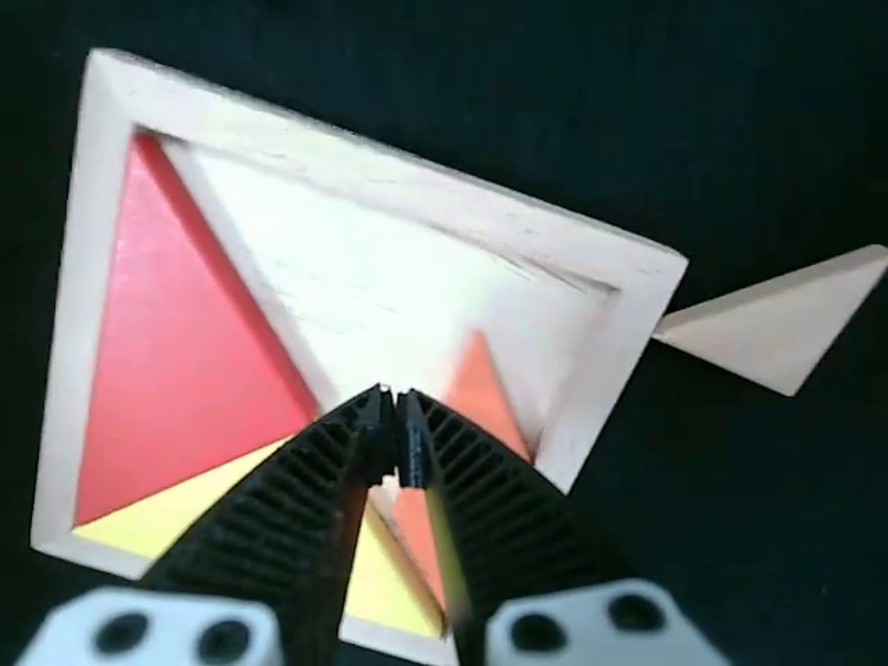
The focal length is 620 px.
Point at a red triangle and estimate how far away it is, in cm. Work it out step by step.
Location: (181, 348)
Edges: (102, 328), (286, 353)
Apparent span = √((286 − 102)² + (353 − 328)²) = 186 px
Physical span ≈ 4.1 cm
Distance = focal length × physical span ÷ apparent span = 620 × 4.1 ÷ 186 = 13.7 cm
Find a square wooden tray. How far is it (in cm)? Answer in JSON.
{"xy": [389, 185], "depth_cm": 12.7}
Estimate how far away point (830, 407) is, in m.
0.143
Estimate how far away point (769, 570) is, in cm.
16.0
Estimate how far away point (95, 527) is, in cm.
15.9
